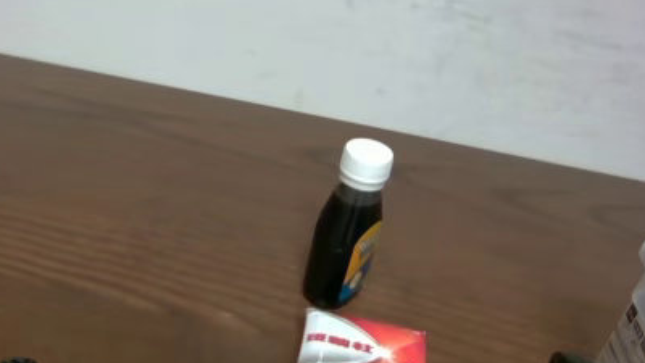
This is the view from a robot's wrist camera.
From the lens, the spot at (291, 221) is about 43 cm away.
The depth of the spot at (337, 68) is 58 cm.
Of the spot at (244, 189) and the spot at (373, 218), the shallower in depth is the spot at (373, 218).
In the real scene, the spot at (321, 134) and the spot at (291, 221) are separated by 18 cm, point to point.
